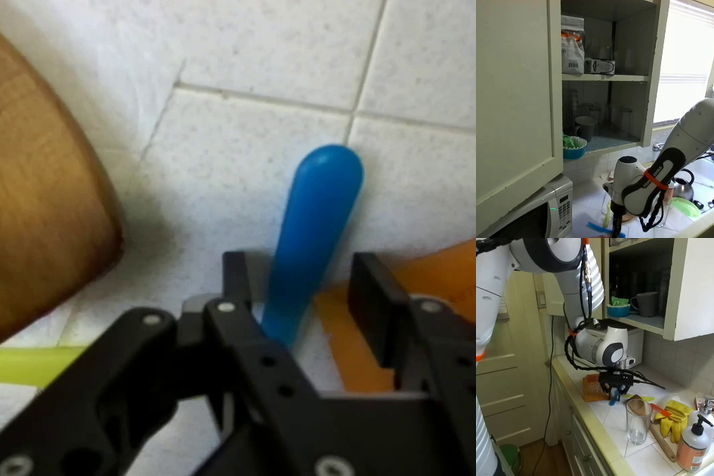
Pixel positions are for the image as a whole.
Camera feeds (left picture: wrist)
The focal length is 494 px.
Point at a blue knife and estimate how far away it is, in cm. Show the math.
Location: (315, 219)
Edges: (279, 233), (334, 254)
Span in pixels = sqrt((334 - 279)**2 + (254 - 233)**2) = 59 px
Real span ~ 2.0 cm
Depth = focal length * real span / span in pixels = 494 * 2.0 / 59 = 16.7 cm
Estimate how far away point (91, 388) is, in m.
0.095
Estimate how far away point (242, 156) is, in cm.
15.7
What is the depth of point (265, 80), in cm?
14.7
